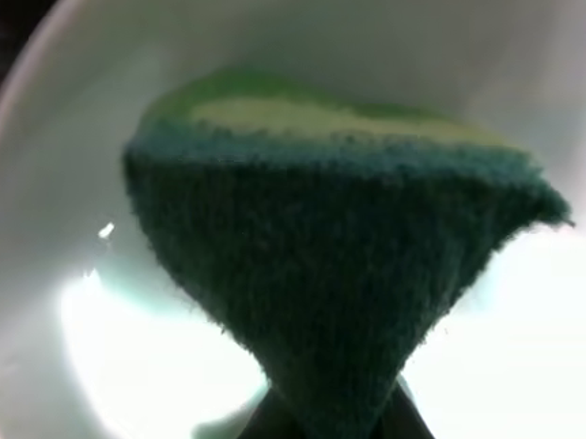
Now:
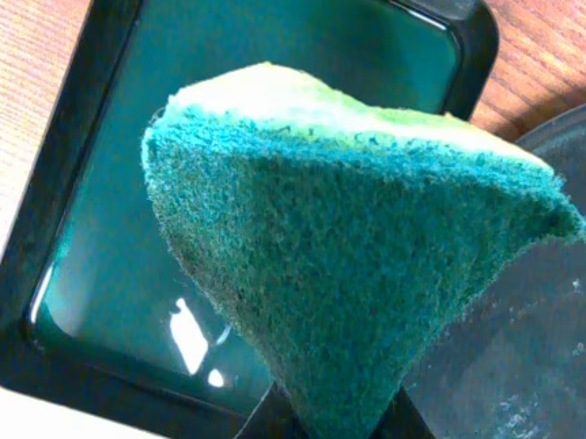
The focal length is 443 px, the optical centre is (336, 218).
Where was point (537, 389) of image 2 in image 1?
hidden
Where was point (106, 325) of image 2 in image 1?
out of view
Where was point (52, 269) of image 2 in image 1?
out of view
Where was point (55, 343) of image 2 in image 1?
out of view
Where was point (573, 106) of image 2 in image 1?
out of view
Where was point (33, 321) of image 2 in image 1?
out of view
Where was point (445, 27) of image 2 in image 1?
out of view
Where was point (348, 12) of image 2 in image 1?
out of view
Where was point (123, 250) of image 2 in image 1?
out of view
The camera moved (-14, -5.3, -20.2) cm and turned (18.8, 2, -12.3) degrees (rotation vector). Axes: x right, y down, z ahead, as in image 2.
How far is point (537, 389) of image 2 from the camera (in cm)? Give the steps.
In image 1: hidden, so can't triangulate
Depth by eye ≈ 28.9 cm
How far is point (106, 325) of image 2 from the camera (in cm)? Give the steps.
In image 1: out of view, so can't triangulate
Depth by eye ≈ 25.3 cm
